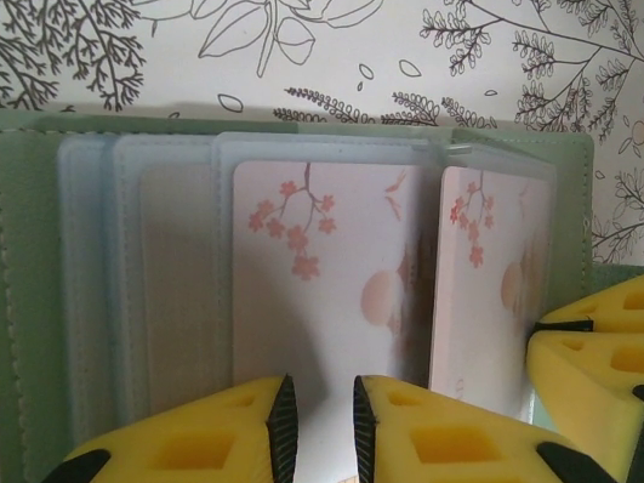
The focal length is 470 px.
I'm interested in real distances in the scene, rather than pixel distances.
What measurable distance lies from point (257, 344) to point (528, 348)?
0.084 metres

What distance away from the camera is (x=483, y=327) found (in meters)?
0.120

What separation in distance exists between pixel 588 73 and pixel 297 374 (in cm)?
13.4

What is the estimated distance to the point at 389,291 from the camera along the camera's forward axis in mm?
112

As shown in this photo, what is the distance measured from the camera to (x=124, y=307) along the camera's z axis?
0.277ft

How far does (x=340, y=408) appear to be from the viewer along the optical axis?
0.110 m

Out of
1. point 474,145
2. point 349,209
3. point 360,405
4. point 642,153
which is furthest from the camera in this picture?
point 642,153

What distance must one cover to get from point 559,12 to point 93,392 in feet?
0.526

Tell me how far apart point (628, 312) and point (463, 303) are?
1.90 inches

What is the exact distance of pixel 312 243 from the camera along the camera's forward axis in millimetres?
97

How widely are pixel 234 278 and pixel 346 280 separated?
0.026 metres

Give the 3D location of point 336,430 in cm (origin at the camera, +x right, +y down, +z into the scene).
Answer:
(0.3, 4.3, 11.0)

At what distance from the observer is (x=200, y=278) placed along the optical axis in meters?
0.087

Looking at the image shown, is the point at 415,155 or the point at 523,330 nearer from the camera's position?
the point at 415,155

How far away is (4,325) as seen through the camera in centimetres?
7.9

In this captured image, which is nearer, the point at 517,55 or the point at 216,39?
the point at 216,39

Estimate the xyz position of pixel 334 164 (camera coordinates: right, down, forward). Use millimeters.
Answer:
(3, -16, 100)

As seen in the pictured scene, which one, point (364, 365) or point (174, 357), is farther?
point (364, 365)

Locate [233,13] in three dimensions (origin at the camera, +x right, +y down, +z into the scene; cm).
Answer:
(-1.8, -4.6, 9.3)

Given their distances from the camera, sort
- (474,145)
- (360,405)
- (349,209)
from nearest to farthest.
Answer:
(360,405), (349,209), (474,145)

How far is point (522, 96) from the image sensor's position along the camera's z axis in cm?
13.7

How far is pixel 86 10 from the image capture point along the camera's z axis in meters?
0.080
